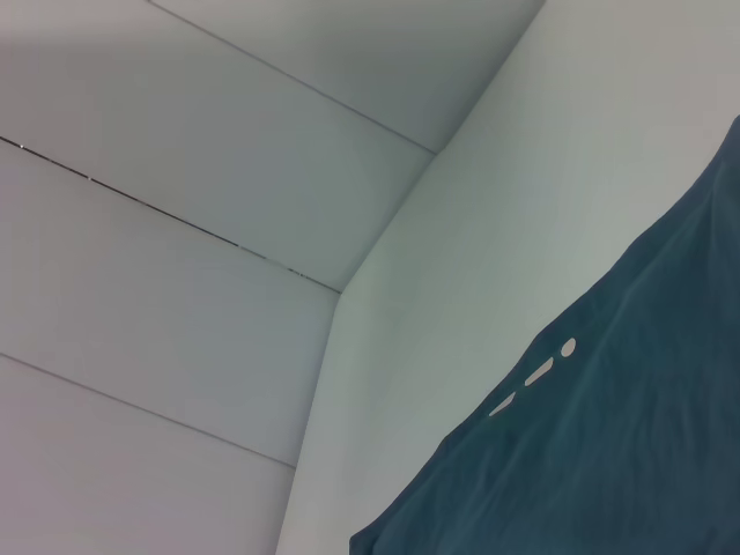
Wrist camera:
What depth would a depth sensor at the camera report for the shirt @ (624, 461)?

0.372 metres

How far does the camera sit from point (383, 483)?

0.705 metres

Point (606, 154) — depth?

0.559 metres

